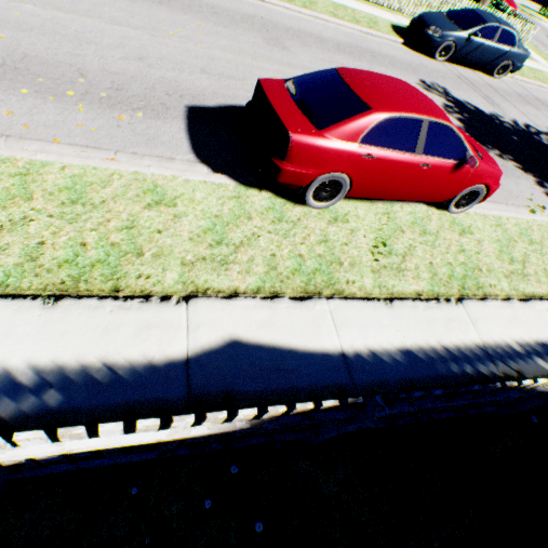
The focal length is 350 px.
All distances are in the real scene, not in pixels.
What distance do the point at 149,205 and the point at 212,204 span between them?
33.0 inches

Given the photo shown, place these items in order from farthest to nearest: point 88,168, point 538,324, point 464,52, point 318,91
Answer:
point 464,52
point 538,324
point 318,91
point 88,168

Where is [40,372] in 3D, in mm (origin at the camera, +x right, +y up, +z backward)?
(-2016, -841, -2947)

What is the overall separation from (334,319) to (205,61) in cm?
626

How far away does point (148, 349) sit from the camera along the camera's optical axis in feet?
11.1

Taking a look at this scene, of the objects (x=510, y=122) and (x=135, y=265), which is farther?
(x=510, y=122)

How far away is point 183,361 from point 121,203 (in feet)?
7.05

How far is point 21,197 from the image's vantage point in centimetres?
375

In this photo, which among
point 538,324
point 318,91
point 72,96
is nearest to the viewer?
point 318,91

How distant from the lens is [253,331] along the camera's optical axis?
3.87 m

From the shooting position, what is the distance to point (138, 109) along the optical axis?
5.47 metres

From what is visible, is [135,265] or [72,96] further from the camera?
[72,96]

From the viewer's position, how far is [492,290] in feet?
18.8

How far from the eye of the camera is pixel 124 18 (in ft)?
23.0

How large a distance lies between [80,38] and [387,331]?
742 cm

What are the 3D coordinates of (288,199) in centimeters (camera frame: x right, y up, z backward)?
(21, 116, -530)

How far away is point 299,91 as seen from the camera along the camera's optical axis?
16.0 feet

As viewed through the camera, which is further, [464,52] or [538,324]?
[464,52]

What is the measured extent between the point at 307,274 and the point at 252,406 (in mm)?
1845

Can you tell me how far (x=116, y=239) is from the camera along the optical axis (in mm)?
3887

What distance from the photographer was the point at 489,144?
9563 mm

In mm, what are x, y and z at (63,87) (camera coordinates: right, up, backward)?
(-3386, 2997, -5156)

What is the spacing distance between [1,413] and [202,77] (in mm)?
6509
